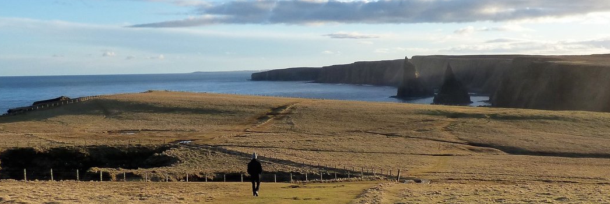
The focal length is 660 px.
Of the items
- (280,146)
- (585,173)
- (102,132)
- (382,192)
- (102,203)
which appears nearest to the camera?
(102,203)

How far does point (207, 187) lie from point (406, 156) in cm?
1827

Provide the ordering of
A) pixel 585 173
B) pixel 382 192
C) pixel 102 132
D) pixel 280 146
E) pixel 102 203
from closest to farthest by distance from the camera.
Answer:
pixel 102 203 → pixel 382 192 → pixel 585 173 → pixel 280 146 → pixel 102 132

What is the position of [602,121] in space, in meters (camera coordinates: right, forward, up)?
(26.83, 59.26, -1.76)

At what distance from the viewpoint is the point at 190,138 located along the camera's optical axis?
170 feet

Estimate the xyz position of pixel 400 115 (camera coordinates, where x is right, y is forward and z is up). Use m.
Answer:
(9.63, 66.63, -1.38)

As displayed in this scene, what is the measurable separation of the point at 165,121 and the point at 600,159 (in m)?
38.7

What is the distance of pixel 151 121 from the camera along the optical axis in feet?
208

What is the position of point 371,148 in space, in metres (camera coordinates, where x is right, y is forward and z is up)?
(4.69, 46.79, -3.32)

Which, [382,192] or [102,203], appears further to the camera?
[382,192]

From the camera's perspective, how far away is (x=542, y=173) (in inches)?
1418

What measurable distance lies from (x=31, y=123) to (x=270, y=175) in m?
34.9

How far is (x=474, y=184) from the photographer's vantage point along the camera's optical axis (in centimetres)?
3155

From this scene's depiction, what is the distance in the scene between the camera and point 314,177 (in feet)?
120

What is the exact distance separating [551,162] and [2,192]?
31022 millimetres

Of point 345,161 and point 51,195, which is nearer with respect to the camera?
point 51,195

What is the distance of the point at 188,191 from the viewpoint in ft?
89.4

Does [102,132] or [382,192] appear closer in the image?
[382,192]

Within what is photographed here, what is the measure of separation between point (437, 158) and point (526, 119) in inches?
865

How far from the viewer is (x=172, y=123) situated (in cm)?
6221

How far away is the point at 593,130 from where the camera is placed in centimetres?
5520

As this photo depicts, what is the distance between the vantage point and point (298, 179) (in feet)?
120

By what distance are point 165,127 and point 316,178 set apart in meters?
26.8
